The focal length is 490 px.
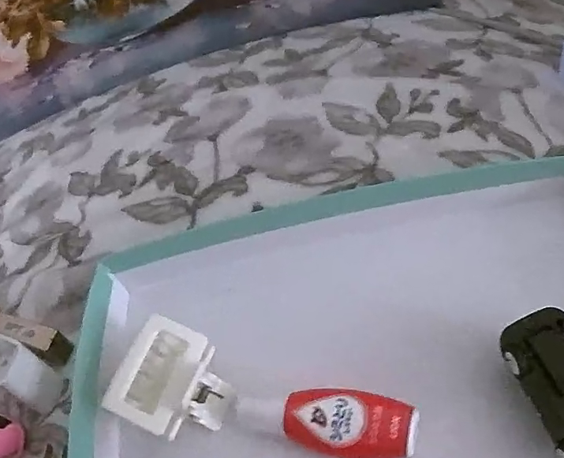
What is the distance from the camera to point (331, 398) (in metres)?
0.182

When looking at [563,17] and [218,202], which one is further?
[563,17]

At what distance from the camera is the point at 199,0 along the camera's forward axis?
422 millimetres

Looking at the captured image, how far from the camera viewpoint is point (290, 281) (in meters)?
0.250

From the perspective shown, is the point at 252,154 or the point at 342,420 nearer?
the point at 342,420

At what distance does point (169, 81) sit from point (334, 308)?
0.310 metres

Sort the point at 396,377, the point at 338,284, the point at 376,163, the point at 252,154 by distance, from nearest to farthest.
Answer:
1. the point at 396,377
2. the point at 338,284
3. the point at 376,163
4. the point at 252,154

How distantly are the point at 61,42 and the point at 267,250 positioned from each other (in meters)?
0.355

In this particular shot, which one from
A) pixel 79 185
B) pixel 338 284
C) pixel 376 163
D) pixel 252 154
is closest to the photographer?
pixel 338 284

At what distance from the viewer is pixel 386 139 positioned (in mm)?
306

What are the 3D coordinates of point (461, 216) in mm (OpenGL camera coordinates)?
(94, 9, -247)

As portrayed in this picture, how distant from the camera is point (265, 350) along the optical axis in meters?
0.228

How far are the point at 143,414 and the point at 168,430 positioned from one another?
13mm

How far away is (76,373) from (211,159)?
6.94 inches

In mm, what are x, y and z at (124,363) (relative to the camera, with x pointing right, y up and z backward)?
(-74, -58, -209)

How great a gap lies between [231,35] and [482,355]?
14.84 inches

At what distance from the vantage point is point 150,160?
0.362 meters

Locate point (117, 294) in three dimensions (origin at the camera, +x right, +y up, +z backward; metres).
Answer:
(-0.095, -0.034, -0.267)

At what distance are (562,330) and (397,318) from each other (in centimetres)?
7.8

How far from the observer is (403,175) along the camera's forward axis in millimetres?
282

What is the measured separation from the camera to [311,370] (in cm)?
21.4

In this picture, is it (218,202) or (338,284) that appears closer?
(338,284)

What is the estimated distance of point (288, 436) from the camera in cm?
18.5
